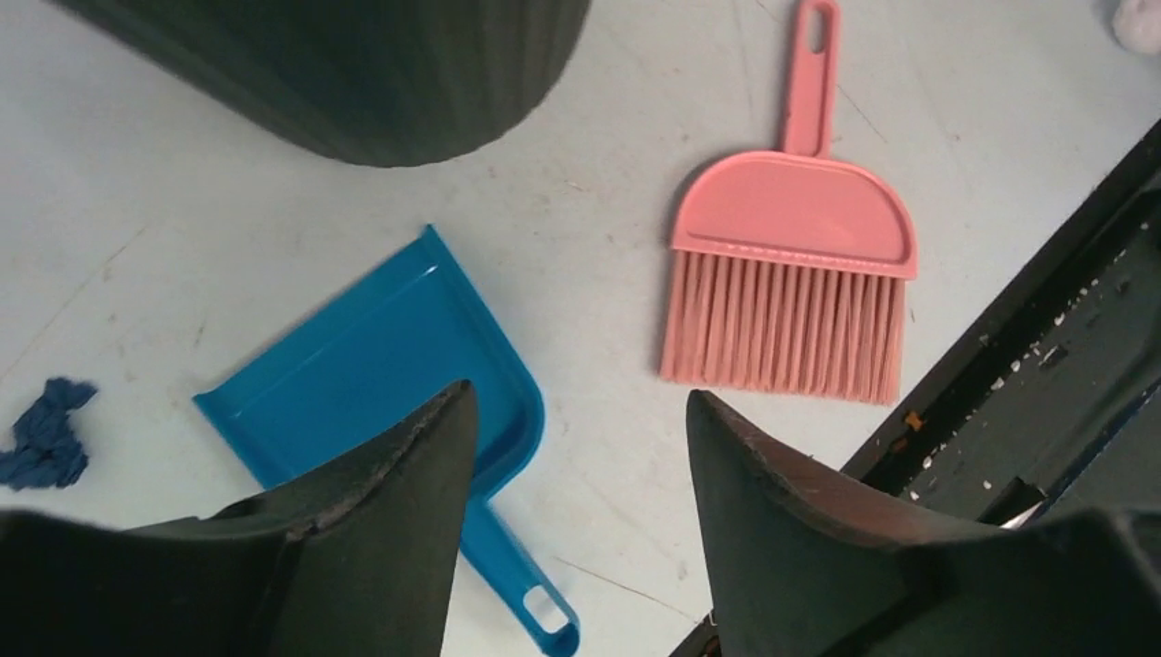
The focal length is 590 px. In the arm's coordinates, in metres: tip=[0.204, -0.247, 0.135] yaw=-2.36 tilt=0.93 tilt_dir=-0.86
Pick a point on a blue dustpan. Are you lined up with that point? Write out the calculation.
Blue dustpan: at (404, 336)
Spot straight below the gripper: (556, 380)
Gap right in the picture: about -0.069 m
Gap up in the picture: about 0.022 m
Picture right, in the arm's axes = (cos(yaw), sin(yaw)) = (cos(-2.36), sin(-2.36)) = (-0.710, -0.704)
Picture up, in the arm's axes = (-sin(yaw), cos(yaw)) = (0.704, -0.710)
Move = gap right * picture right + gap up * picture up = -0.069 * (-0.710, -0.704) + 0.022 * (0.704, -0.710) = (0.064, 0.033) m
Goal = tip + move = (0.204, -0.247) + (0.064, 0.033) = (0.268, -0.214) m
Distance to move = sqrt(0.064^2 + 0.033^2) = 0.072 m
Lined up (within 0.02 m)? 0.072 >= 0.02, so no
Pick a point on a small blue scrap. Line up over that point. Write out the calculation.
Small blue scrap: at (45, 464)
Spot straight below the gripper: (556, 380)
Gap right in the picture: about -0.213 m
Gap up in the picture: about -0.032 m
Picture right, in the arm's axes = (cos(yaw), sin(yaw)) = (cos(-2.36), sin(-2.36)) = (-0.710, -0.704)
Picture up, in the arm's axes = (-sin(yaw), cos(yaw)) = (0.704, -0.710)
Move = gap right * picture right + gap up * picture up = -0.213 * (-0.710, -0.704) + (-0.032) * (0.704, -0.710) = (0.129, 0.173) m
Goal = tip + move = (0.204, -0.247) + (0.129, 0.173) = (0.333, -0.074) m
Distance to move = sqrt(0.129^2 + 0.173^2) = 0.216 m
Already lined up (within 0.02 m)? 0.216 >= 0.02, so no
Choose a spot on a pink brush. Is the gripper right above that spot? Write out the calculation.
Pink brush: at (792, 232)
Spot straight below the gripper: (556, 380)
Gap right in the picture: about 0.114 m
Gap up in the picture: about 0.070 m
Picture right, in the arm's axes = (cos(yaw), sin(yaw)) = (cos(-2.36), sin(-2.36)) = (-0.710, -0.704)
Picture up, in the arm's axes = (-sin(yaw), cos(yaw)) = (0.704, -0.710)
Move = gap right * picture right + gap up * picture up = 0.114 * (-0.710, -0.704) + 0.070 * (0.704, -0.710) = (-0.032, -0.130) m
Goal = tip + move = (0.204, -0.247) + (-0.032, -0.130) = (0.172, -0.377) m
Distance to move = sqrt((-0.032)^2 + (-0.130)^2) = 0.134 m
Lined up (within 0.02 m)? 0.134 >= 0.02, so no
